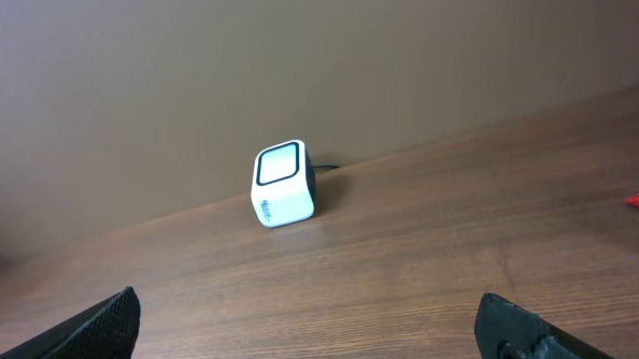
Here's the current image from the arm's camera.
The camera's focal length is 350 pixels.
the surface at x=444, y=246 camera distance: 36.9 cm.
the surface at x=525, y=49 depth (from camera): 52.3 cm.
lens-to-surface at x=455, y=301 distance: 30.6 cm.
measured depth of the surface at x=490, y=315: 8.9 cm.
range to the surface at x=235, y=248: 51.5 cm.
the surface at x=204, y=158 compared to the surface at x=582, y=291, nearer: The surface at x=582, y=291.
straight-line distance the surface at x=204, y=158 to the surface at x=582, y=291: 58.9 cm.
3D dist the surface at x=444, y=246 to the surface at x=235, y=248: 29.7 cm.
